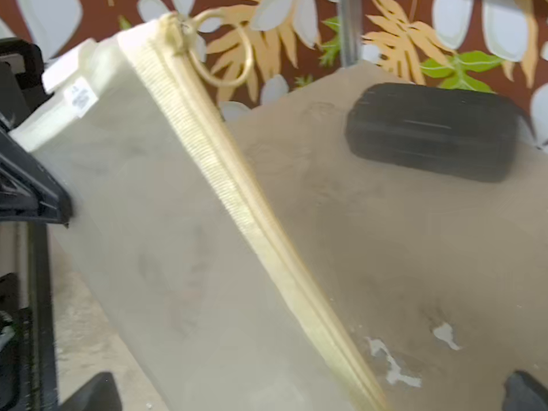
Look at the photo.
In the image, the black hard case located at (x=431, y=132) is, relative to the pouch, on the right.
Toward the black hard case located at (x=431, y=132), the pouch must move in the image in this vertical direction: up.
Distance to the camera of the black hard case located at (x=431, y=132), compared with the pouch: farther.
